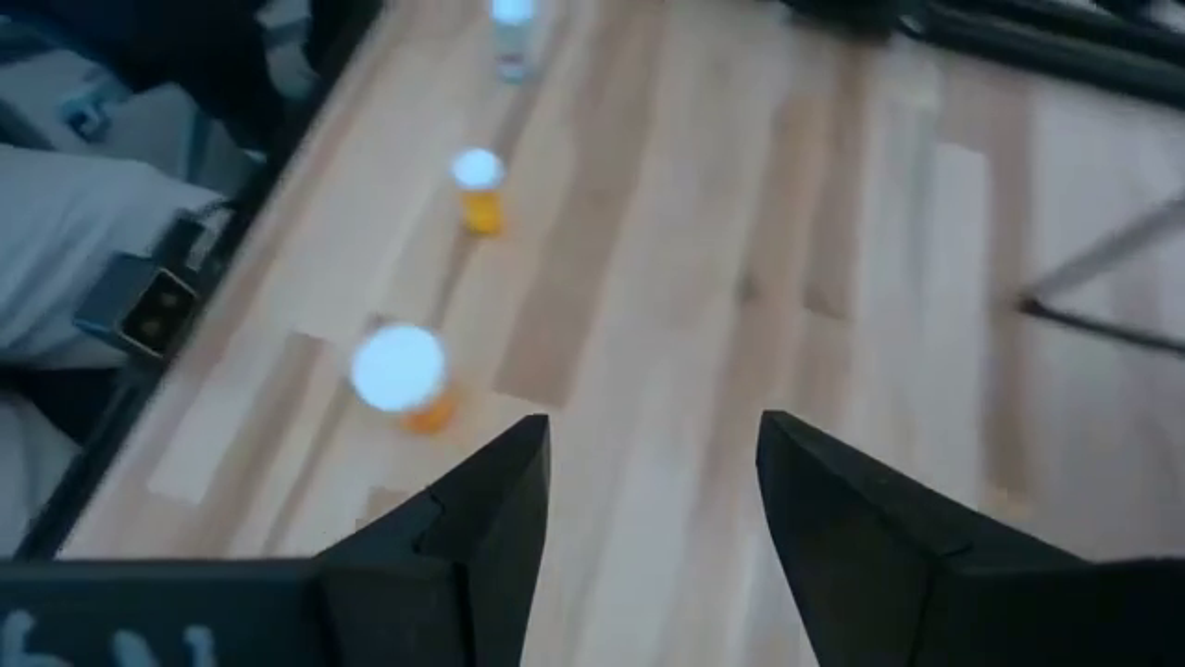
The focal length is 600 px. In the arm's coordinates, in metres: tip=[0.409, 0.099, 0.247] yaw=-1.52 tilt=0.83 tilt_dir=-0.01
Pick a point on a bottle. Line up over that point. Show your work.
Bottle: pixel (511, 73)
Where the gripper would land: (587, 573)
Gap right in the picture ≈ -0.065 m
Gap up in the picture ≈ 0.351 m
Picture right, in the arm's axes = (cos(yaw), sin(yaw)) = (cos(-1.52), sin(-1.52)) = (0.051, -0.999)
Picture up, in the arm's axes = (-sin(yaw), cos(yaw)) = (0.999, 0.051)
Move = gap right × picture right + gap up × picture up = -0.065 × (0.051, -0.999) + 0.351 × (0.999, 0.051) = (0.347, 0.083) m
New position = tip + move = (0.409, 0.099) + (0.347, 0.083) = (0.756, 0.182) m
Length of the move = √(0.347² + 0.083²) = 0.357 m
Lined up already (within 0.02 m)? 0.357 ≥ 0.02, so no
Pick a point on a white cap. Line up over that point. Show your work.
White cap: pixel (397, 371)
Where the gripper would land: (587, 573)
Gap right in the picture ≈ -0.100 m
Gap up in the picture ≈ 0.086 m
Picture right, in the arm's axes = (cos(yaw), sin(yaw)) = (cos(-1.52), sin(-1.52)) = (0.051, -0.999)
Picture up, in the arm's axes = (-sin(yaw), cos(yaw)) = (0.999, 0.051)
Move = gap right × picture right + gap up × picture up = -0.100 × (0.051, -0.999) + 0.086 × (0.999, 0.051) = (0.081, 0.104) m
New position = tip + move = (0.409, 0.099) + (0.081, 0.104) = (0.490, 0.203) m
Length of the move = √(0.081² + 0.104²) = 0.132 m
Lined up already (within 0.02 m)? 0.132 ≥ 0.02, so no
